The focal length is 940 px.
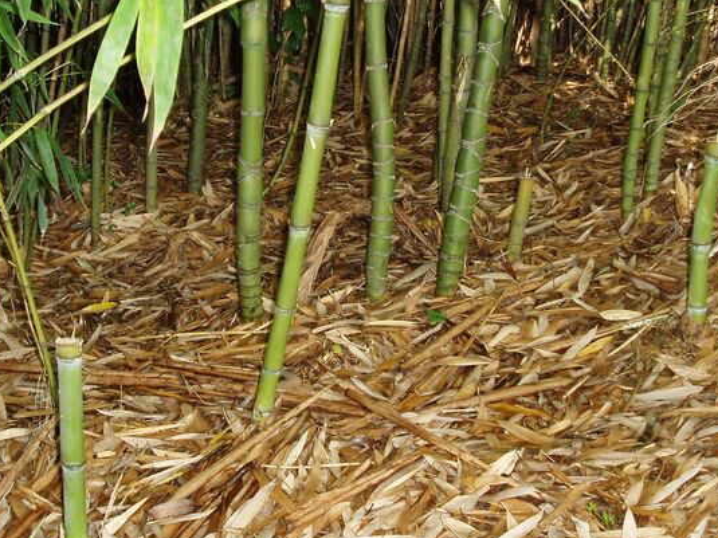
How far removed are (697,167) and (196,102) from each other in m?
1.24

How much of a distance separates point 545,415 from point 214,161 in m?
1.45

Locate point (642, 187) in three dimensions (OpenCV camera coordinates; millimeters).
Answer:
(661, -191, 2208)

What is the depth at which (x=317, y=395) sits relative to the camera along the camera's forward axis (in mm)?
1547

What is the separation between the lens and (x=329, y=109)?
1.28 m

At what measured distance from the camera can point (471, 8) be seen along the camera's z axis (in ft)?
5.92

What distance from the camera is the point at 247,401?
1.58 metres

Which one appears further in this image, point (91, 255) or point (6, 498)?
point (91, 255)

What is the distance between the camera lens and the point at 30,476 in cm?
145

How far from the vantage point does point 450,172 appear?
79.4 inches

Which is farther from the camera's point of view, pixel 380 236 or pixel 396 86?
pixel 396 86

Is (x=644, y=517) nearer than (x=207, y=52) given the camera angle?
Yes

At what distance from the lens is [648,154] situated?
2119mm

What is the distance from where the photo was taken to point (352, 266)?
202cm

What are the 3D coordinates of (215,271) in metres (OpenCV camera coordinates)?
(-0.31, 0.01, 2.05)

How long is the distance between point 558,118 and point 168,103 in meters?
2.06

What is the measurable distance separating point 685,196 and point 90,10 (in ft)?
4.56

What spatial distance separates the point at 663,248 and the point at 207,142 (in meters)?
1.42

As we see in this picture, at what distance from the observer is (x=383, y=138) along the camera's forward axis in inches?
67.1

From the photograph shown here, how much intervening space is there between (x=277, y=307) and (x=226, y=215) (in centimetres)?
96

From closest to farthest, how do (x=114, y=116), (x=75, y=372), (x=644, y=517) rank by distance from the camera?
(x=75, y=372) → (x=644, y=517) → (x=114, y=116)

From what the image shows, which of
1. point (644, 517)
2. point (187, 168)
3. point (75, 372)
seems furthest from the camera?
point (187, 168)

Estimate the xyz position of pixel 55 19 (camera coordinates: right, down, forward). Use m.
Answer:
(-0.68, -0.56, 2.10)
